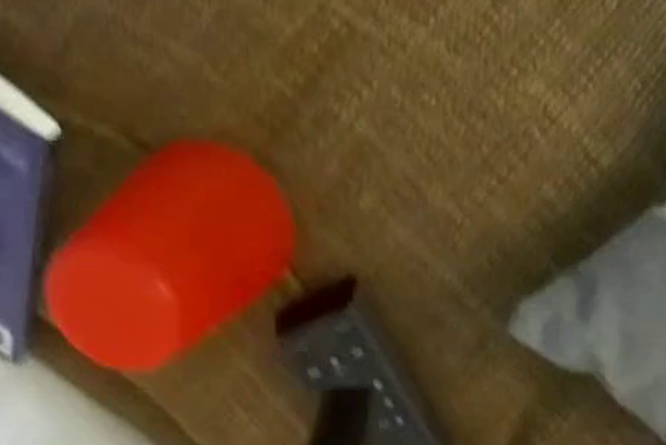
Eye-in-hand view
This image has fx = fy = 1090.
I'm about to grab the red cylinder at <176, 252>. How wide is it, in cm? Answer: 6.6 cm.
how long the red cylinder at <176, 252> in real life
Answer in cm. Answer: 10.5 cm.
